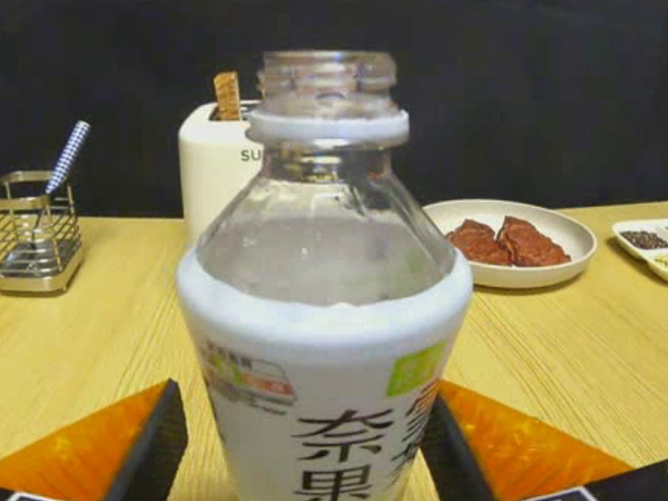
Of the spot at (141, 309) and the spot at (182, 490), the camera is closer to the spot at (182, 490).
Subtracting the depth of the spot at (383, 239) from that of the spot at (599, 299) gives 29 cm.
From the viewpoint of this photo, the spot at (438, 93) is 58 cm away.
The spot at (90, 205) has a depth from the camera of 61 cm.
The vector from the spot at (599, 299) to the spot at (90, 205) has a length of 60 cm.
